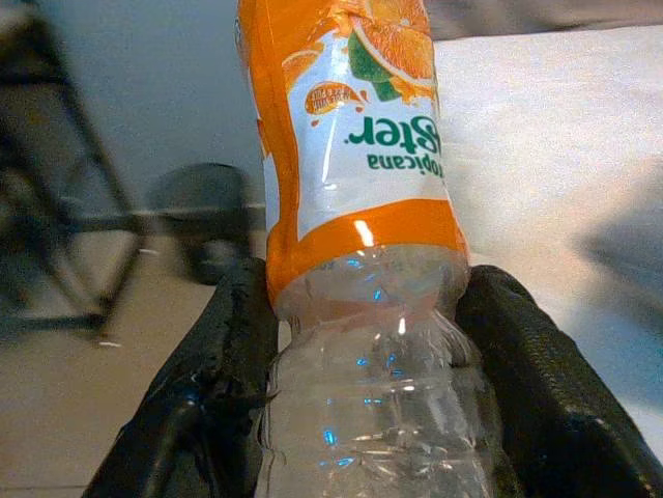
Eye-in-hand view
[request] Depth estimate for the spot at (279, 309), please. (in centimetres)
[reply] 8.2 cm
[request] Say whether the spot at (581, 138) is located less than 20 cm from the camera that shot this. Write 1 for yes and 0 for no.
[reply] 0
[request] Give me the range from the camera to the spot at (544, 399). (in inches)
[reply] 2.4 in
